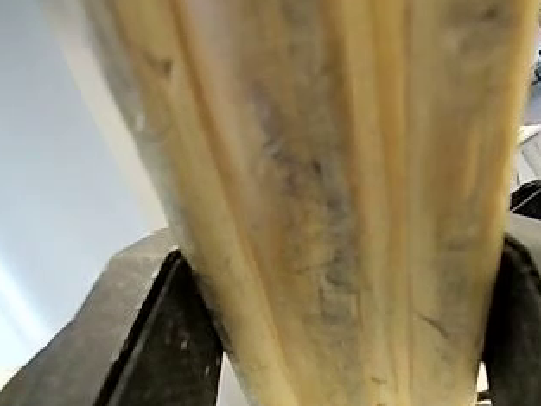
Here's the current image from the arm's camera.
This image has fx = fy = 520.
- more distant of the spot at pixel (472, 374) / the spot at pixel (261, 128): the spot at pixel (472, 374)
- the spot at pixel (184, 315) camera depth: 76 mm
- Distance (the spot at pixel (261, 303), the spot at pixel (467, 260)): 28 mm
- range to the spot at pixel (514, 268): 67 mm
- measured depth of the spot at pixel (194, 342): 79 mm
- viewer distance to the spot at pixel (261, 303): 71 mm
